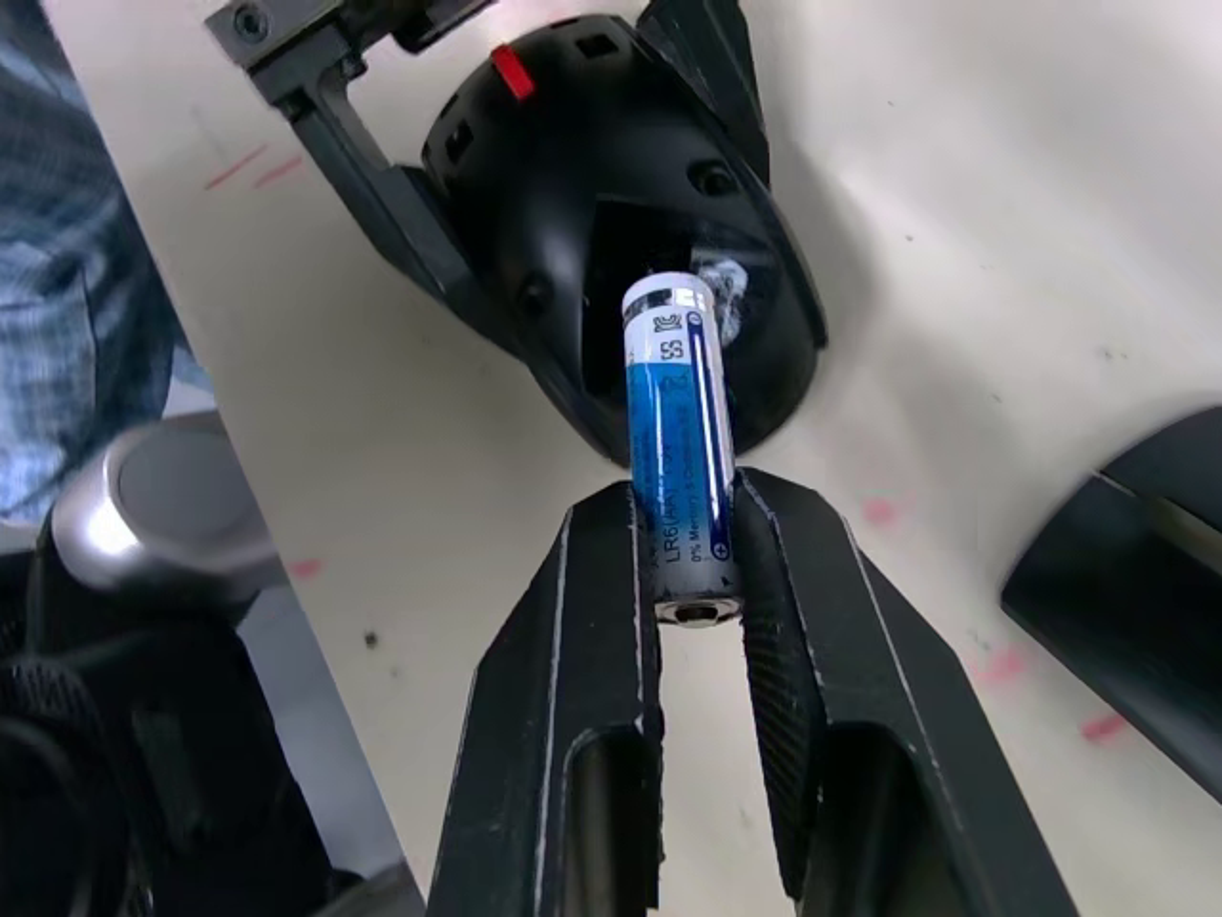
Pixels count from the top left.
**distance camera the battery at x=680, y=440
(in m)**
0.100 meters from the camera.

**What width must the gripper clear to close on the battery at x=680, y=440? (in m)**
Probably around 0.014 meters.

